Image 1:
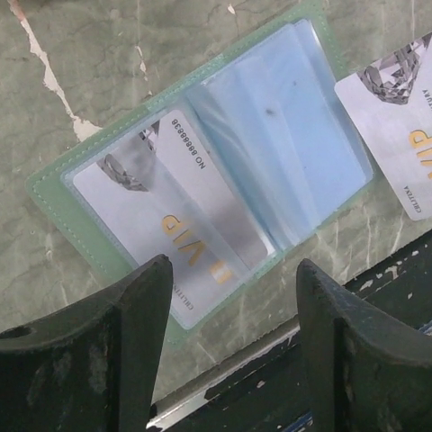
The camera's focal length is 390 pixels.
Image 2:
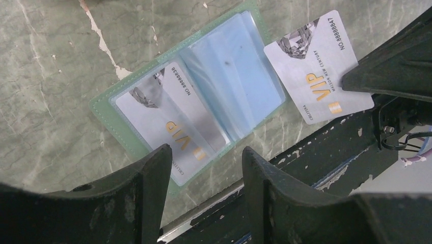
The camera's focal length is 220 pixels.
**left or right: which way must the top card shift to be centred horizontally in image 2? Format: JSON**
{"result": "left"}

